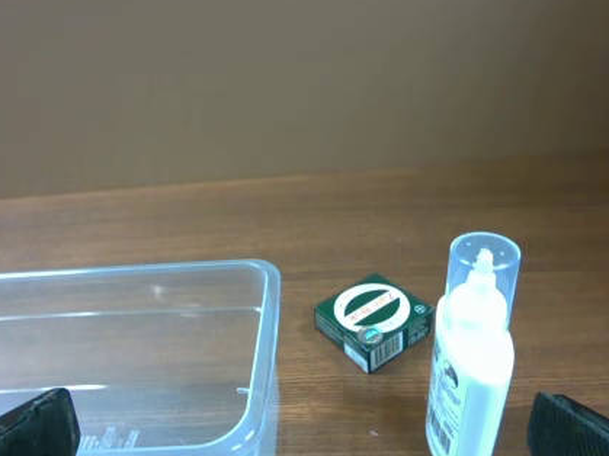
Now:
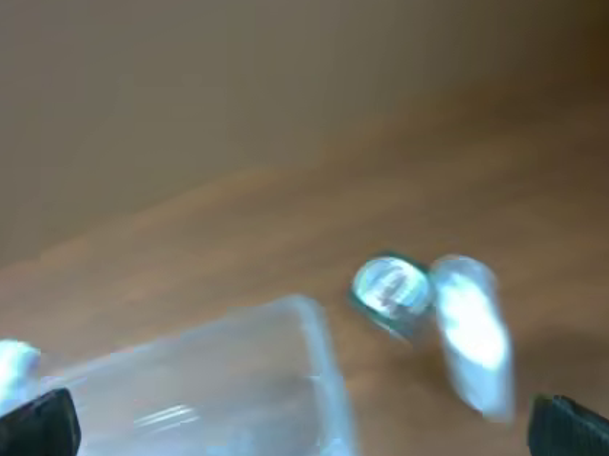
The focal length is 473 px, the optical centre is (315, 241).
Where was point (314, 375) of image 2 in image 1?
[252, 387]
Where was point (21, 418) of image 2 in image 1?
on the gripper
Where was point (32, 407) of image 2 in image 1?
on the gripper
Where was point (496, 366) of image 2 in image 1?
[501, 403]
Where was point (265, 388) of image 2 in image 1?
[186, 386]
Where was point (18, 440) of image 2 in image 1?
on the gripper
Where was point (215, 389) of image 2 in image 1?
[125, 372]
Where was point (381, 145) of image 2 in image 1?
[400, 193]
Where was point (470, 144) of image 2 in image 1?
[496, 213]
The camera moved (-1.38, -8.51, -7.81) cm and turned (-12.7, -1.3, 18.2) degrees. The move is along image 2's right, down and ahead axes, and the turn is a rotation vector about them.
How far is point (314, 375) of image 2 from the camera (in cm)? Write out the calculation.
Same point in image 1: (252, 387)
Lens distortion: small
Corrected for the turn = (252, 387) rotated by (12.7, 1.3, -18.2) degrees = (296, 289)
Parallax in y = 289 - 375 = -86 px
Pixels from centre = 289 - 241 = 48 px
Depth = (focal length · move down - pixels from centre · move ahead) / parallax = (473 · (-8.51) - 48 · (-7.81)) / (-86) = (-4025.23 - (-374.88)) / (-86) = -3650.35 / (-86) = 42.4 cm
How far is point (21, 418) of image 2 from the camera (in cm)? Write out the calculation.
Same point in image 1: it moves with the camera, so can't triangulate
Depth by eye ≈ 7.7 cm
